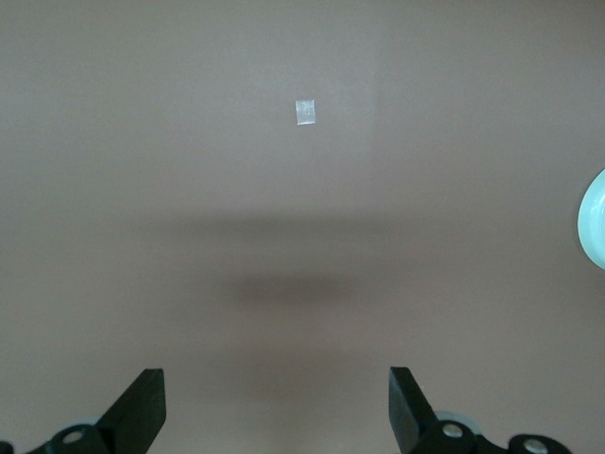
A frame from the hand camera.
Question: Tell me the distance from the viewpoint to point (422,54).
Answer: 48.7 cm

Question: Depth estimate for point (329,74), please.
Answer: 49.0 cm

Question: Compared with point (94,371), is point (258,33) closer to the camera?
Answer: yes

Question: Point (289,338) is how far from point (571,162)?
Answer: 46.6 cm

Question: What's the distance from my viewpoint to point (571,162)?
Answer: 52.0 cm

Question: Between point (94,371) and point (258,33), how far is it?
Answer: 53.7 cm

